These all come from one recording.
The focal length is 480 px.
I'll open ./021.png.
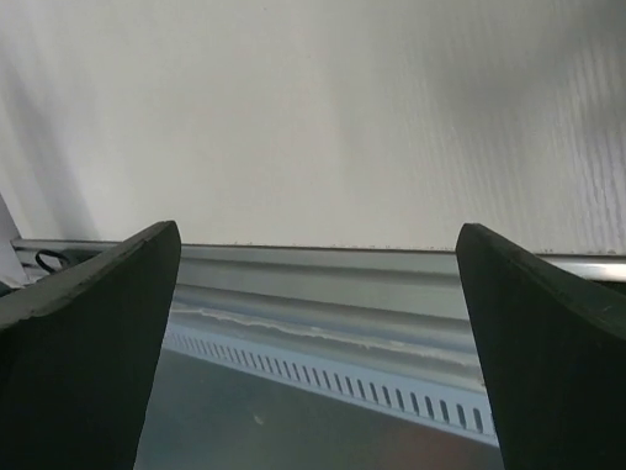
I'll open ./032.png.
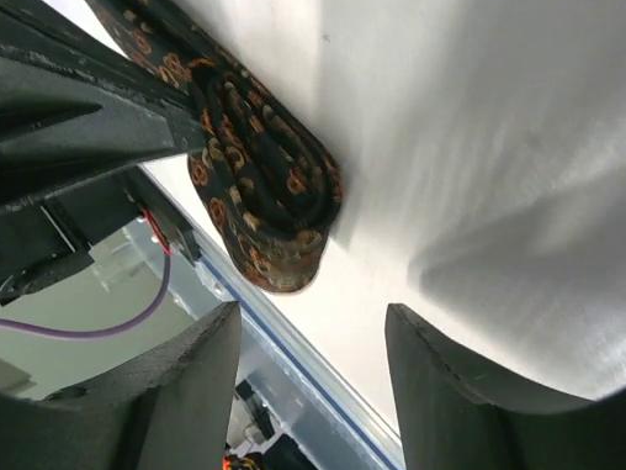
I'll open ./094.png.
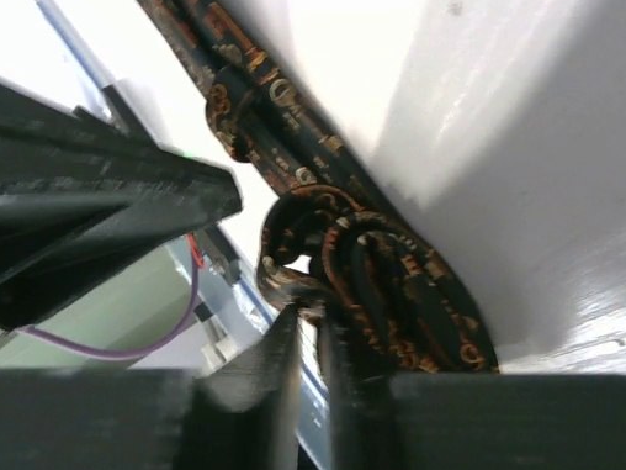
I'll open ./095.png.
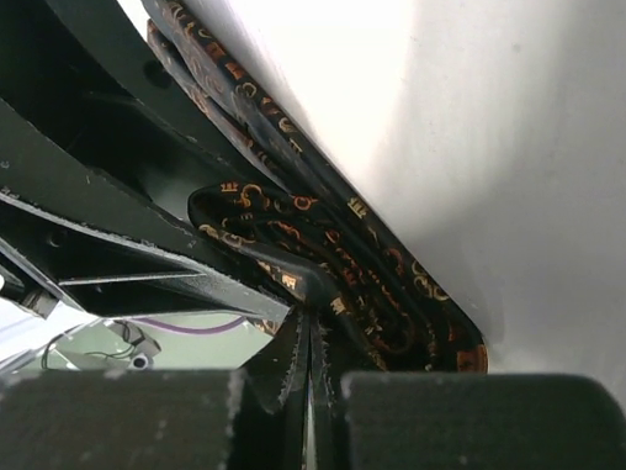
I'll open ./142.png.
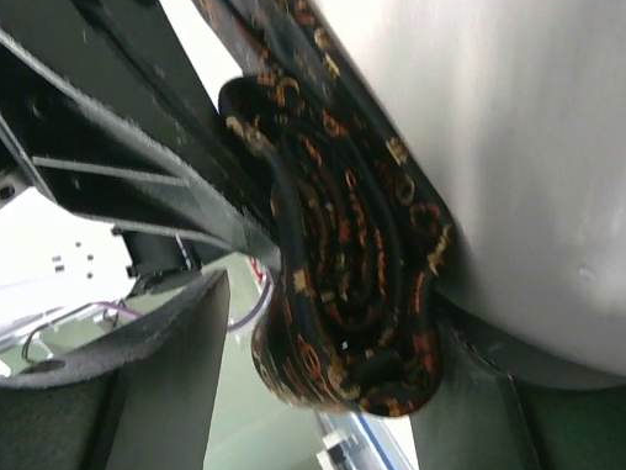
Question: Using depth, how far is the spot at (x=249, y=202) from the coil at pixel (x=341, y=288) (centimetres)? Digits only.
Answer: 3.8

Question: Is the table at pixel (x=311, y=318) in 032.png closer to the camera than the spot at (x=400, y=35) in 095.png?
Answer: no

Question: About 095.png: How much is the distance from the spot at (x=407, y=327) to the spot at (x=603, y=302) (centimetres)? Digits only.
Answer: 5.4

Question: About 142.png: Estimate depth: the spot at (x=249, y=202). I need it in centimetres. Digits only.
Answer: 13.6

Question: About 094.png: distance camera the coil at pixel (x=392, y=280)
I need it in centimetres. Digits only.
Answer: 12.5

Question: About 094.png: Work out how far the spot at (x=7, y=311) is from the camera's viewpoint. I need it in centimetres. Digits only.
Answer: 13.6

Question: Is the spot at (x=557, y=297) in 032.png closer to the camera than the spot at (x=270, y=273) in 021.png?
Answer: yes

